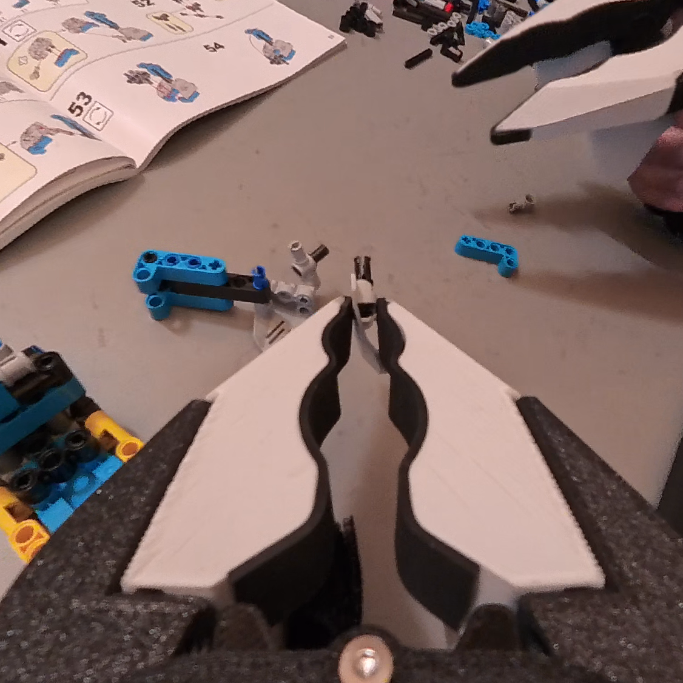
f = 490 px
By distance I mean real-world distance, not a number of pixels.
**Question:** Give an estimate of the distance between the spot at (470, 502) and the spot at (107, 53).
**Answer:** Roughly 29 centimeters

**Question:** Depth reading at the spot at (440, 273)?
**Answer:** Roughly 24 centimeters

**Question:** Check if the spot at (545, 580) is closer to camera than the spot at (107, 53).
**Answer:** Yes

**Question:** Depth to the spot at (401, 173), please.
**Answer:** Roughly 28 centimeters

